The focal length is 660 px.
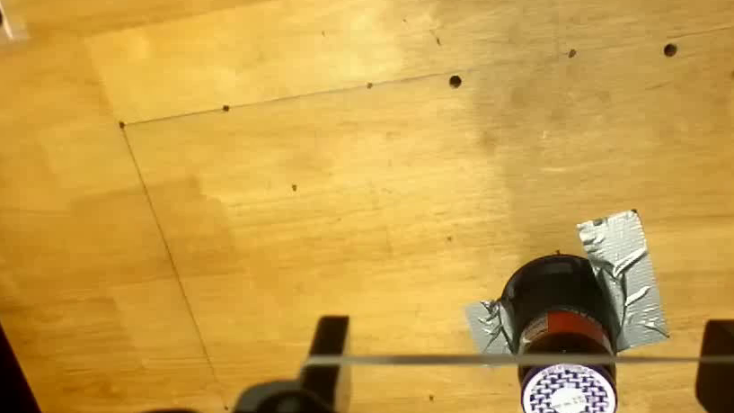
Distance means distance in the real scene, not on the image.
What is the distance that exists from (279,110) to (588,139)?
25.4 centimetres

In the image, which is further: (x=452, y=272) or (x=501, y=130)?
(x=452, y=272)

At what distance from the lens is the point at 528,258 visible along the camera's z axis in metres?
0.561

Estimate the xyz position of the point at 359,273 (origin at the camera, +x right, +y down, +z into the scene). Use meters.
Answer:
(-0.006, 0.062, 0.604)

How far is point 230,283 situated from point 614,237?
356 mm

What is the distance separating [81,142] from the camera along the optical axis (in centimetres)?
62.5

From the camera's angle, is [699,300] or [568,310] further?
[699,300]

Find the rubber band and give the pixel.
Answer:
(446, 360)

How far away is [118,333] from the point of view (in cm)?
70.1

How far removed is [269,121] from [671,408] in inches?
17.46

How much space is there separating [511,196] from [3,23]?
0.460 m

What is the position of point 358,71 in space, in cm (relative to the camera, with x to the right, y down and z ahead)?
(-0.6, -10.7, 53.7)

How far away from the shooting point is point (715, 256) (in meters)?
0.523

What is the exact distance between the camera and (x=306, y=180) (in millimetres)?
583

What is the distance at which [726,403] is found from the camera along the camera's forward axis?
5.54 inches

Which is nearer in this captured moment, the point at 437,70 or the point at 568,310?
the point at 568,310

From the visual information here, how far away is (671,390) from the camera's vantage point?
1.878ft

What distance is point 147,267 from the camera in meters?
0.660
